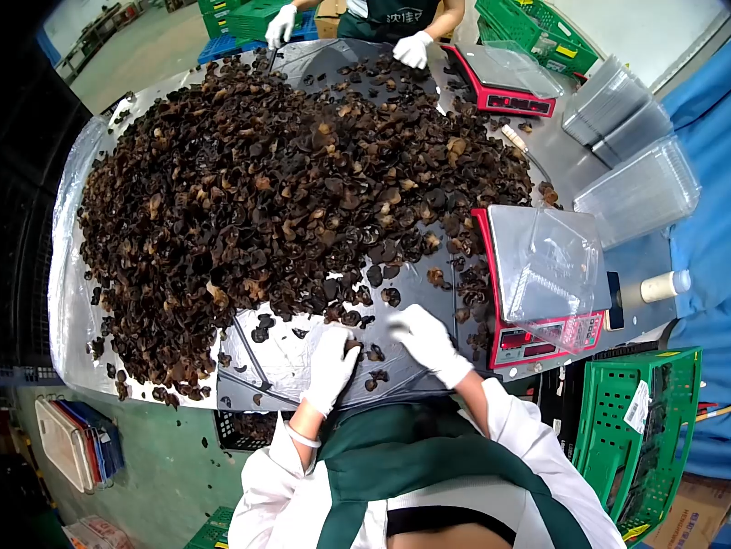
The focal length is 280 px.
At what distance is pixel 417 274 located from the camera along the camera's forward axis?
55.0 centimetres

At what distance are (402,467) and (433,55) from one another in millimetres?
1159

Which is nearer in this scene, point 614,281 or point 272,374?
point 272,374

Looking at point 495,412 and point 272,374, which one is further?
point 272,374

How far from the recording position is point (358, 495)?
0.19 meters

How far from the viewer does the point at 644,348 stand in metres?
0.54

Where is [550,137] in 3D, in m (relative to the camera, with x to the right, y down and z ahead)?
(0.645, -0.497, 0.756)

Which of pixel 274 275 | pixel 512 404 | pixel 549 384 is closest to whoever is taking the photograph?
pixel 512 404

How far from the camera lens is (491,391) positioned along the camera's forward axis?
372 millimetres

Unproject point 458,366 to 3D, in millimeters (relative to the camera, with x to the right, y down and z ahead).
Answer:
(145, 145, 410)

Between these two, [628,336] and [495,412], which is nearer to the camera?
[495,412]

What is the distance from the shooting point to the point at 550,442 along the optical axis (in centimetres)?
28.3

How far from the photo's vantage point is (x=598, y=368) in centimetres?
47.1

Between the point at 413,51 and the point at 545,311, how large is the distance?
29.49 inches

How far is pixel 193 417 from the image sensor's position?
1.21 metres

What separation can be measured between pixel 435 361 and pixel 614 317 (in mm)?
572

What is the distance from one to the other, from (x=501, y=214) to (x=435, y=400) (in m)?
0.37

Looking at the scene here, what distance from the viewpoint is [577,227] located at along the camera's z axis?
47.8cm

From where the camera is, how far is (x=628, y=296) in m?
0.57

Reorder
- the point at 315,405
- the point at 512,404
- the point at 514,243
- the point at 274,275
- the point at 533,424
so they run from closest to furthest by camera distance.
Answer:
the point at 533,424, the point at 512,404, the point at 315,405, the point at 514,243, the point at 274,275

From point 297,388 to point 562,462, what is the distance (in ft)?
1.52

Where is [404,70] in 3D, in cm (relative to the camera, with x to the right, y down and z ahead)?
(10.4, -62.8, 69.5)

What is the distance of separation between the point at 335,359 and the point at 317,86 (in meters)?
0.72
